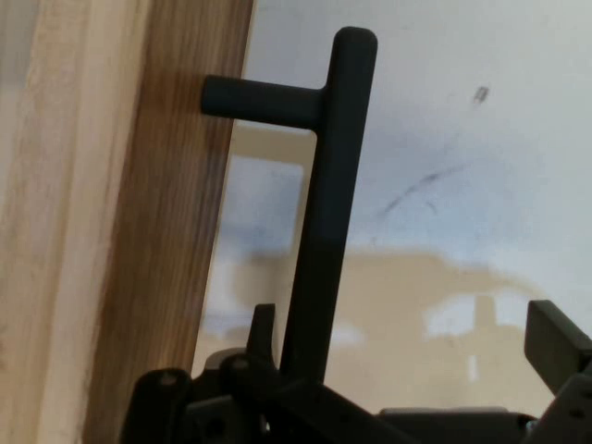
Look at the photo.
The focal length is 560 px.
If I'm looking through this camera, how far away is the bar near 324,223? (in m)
approx. 0.165 m
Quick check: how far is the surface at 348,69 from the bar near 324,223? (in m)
approx. 0.046 m
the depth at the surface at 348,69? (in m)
approx. 0.164 m
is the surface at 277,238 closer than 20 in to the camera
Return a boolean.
true
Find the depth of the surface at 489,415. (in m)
approx. 0.108 m
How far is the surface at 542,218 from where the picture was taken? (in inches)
approx. 9.5 in
